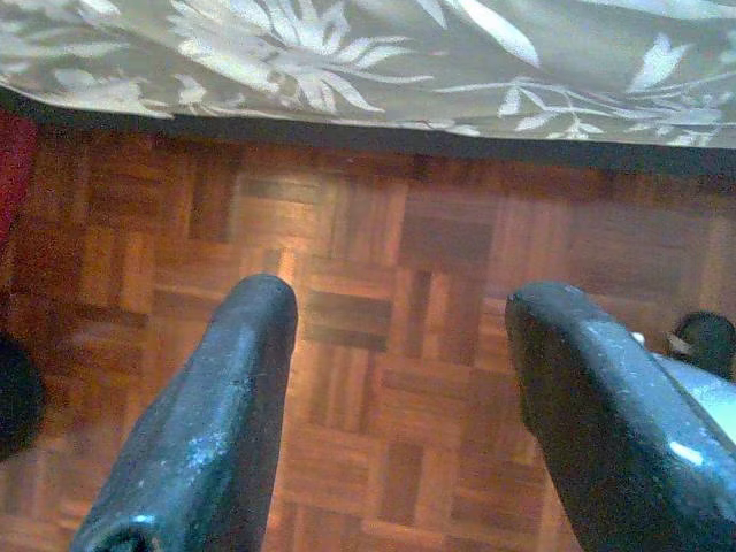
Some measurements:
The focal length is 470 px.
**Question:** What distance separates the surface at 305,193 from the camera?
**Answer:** about 68.7 centimeters

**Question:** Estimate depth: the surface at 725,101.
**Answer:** about 33.9 centimeters

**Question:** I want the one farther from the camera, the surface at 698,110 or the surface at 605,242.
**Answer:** the surface at 605,242

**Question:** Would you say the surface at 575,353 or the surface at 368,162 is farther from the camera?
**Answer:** the surface at 368,162

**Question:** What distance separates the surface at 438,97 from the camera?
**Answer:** about 39.4 centimeters

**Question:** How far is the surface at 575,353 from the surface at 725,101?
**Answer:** about 38.2 centimeters

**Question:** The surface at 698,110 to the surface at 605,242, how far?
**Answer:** about 29.0 centimeters

